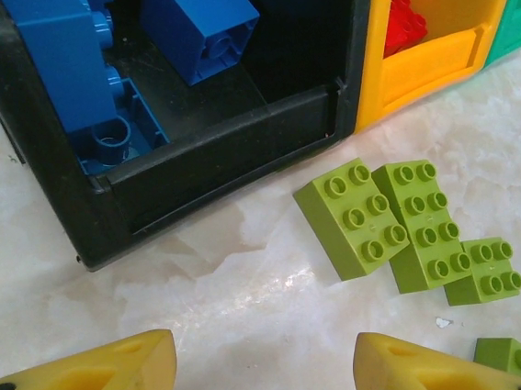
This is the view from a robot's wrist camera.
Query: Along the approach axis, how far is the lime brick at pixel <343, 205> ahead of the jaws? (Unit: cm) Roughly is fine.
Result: Something like 8 centimetres.
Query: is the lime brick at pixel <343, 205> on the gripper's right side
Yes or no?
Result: Yes
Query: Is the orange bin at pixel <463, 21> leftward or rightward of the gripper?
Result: I'd say right.
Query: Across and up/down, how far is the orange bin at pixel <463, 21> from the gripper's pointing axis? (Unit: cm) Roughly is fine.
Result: It's 11 centimetres to the right and 8 centimetres up in the gripper's frame.
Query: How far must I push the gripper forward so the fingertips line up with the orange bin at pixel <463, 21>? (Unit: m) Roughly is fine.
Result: 0.16 metres in the pointing direction.
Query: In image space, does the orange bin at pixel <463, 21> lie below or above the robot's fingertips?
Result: In the image, the orange bin at pixel <463, 21> is above the robot's fingertips.
